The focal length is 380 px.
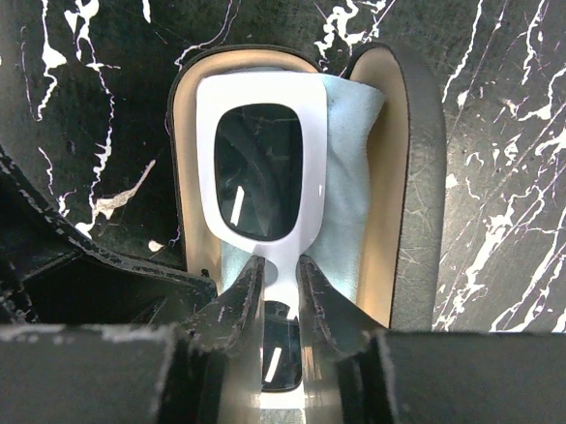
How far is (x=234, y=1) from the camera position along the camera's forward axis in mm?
138

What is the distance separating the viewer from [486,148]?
0.549ft

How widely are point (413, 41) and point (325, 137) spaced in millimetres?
59

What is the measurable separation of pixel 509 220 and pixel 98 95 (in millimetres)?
191

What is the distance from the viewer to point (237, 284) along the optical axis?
11.7cm

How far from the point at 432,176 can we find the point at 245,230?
0.074 m

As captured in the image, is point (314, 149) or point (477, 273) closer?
point (314, 149)

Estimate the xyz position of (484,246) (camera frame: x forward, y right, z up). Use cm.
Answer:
(18.5, 10.0, -1.7)

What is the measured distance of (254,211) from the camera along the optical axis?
0.480ft

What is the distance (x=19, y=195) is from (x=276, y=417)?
0.614ft

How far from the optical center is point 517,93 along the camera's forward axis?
0.160m

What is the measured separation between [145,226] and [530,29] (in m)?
0.179

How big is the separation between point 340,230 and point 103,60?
4.28 inches

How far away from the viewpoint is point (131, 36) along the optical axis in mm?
139

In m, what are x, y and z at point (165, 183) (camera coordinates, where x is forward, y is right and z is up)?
(0.160, -0.049, 0.012)

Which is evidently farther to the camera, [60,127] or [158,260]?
[158,260]

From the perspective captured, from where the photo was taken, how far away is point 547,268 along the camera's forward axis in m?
0.194

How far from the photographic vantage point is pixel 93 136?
151 mm

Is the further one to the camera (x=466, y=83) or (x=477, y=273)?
(x=477, y=273)

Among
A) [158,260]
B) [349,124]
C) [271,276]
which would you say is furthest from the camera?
[158,260]

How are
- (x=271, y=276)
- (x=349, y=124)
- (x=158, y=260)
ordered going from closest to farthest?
1. (x=349, y=124)
2. (x=271, y=276)
3. (x=158, y=260)

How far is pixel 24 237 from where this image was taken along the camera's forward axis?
0.084m

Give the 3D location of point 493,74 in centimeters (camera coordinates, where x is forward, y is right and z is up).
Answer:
(15.6, 8.8, 5.7)
